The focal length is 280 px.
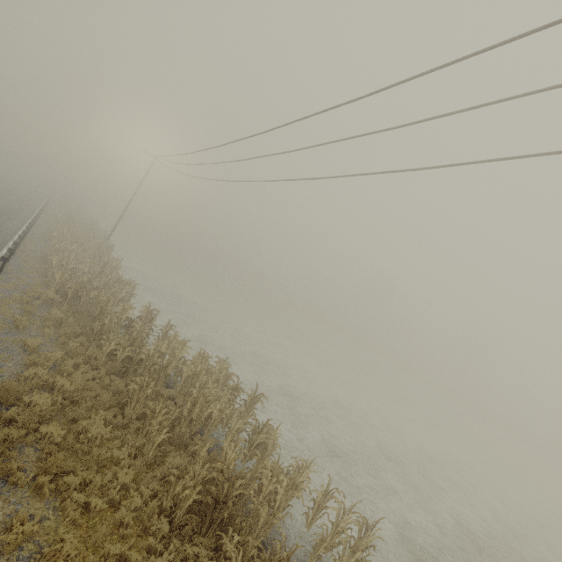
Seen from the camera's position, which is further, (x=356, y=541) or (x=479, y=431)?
(x=479, y=431)

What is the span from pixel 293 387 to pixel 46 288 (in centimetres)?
1674

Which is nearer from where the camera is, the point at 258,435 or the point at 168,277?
the point at 258,435

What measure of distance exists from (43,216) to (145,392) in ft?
114

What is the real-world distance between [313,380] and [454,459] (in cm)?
1260

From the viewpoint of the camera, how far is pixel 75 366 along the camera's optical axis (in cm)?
1107

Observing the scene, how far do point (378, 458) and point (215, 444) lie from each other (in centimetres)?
1067

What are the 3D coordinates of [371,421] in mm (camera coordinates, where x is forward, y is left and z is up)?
(21734, -7030, -10901)

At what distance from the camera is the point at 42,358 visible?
32.2 feet

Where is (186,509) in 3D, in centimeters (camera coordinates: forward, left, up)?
(696, 234, -567)

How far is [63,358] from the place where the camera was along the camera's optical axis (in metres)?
10.9

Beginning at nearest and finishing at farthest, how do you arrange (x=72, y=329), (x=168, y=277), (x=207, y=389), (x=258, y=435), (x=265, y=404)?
1. (x=258, y=435)
2. (x=207, y=389)
3. (x=72, y=329)
4. (x=265, y=404)
5. (x=168, y=277)

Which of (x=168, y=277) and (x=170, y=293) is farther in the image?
(x=168, y=277)

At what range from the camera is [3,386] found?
821 centimetres

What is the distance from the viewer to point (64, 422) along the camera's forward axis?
8297 mm

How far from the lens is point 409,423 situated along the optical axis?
87.2ft

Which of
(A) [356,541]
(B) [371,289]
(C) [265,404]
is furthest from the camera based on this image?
(B) [371,289]

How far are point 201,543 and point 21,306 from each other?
496 inches

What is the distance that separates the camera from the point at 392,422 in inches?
948

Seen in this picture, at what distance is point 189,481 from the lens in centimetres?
712
